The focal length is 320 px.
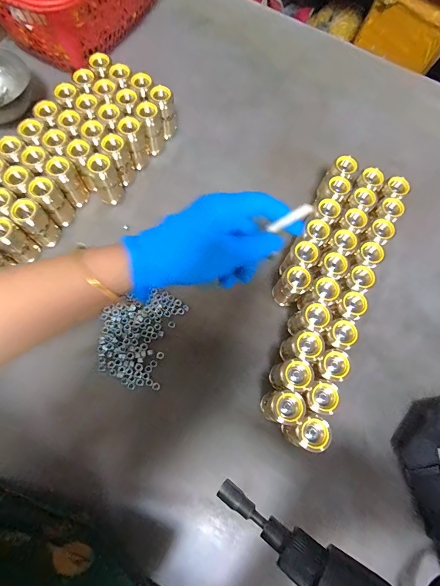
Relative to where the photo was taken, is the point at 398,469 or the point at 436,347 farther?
the point at 436,347

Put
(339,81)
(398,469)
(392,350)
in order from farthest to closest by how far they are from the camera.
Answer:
(339,81) > (392,350) > (398,469)

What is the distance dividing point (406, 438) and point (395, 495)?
0.06 metres

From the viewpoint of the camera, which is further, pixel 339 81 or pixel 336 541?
pixel 339 81

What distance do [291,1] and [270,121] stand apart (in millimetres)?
1160

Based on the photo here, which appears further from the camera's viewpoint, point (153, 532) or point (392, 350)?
point (392, 350)

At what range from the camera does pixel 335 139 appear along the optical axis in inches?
18.33

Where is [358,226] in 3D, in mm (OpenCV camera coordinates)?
(159, -76, 366)

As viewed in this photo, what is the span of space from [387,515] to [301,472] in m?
0.09

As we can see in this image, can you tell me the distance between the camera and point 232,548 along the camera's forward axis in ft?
1.09

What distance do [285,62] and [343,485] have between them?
56.1cm

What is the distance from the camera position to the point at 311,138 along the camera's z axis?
0.47m

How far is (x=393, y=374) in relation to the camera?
0.37 metres

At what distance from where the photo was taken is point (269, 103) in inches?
18.29

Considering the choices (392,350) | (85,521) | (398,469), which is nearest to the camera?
(85,521)

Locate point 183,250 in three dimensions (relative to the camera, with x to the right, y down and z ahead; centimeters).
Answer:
(-2.8, -3.3, 24.7)

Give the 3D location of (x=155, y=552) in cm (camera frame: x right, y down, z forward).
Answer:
(-6.5, 26.4, 32.2)

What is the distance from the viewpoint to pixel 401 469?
0.33 metres

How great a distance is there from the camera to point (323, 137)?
46.8 centimetres

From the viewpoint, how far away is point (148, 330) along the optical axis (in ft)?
1.20

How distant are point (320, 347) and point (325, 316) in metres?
0.03

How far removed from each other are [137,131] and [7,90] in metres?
0.25

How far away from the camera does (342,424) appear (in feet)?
1.15
